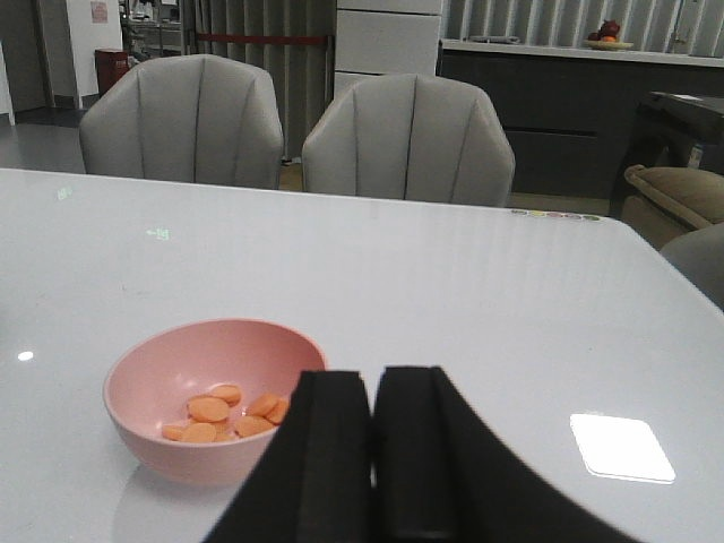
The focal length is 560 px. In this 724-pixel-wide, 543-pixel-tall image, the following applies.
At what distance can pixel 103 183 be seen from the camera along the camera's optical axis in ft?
2.946

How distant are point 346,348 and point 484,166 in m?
0.834

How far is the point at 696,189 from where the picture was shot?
1.355m

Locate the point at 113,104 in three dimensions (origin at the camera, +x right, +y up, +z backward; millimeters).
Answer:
(-573, 360, -1311)

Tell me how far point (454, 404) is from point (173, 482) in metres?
0.296

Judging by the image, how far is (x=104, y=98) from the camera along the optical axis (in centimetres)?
131.2

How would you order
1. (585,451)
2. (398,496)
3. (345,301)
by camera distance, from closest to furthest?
(398,496) < (585,451) < (345,301)

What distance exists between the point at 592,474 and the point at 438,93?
1072mm

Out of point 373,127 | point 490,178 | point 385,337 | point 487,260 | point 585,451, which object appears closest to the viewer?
point 585,451

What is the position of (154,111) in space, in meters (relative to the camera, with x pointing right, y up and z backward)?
(-0.497, 0.358, -1.363)

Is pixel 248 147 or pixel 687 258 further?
pixel 248 147

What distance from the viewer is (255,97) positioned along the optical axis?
1324mm

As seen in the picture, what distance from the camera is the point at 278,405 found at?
1.280 feet

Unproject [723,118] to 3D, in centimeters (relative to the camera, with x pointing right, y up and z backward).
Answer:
(100.9, 38.8, -155.3)

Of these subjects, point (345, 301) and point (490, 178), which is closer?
point (345, 301)

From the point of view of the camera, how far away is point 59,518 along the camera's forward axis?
0.312 m

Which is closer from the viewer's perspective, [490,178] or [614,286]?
[614,286]

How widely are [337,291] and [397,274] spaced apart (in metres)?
0.084

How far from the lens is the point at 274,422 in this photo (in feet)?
1.238

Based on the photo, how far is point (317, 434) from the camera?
0.092 metres

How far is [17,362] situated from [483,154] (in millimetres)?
999

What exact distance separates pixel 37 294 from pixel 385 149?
0.907 meters

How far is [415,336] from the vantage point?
51.6 centimetres
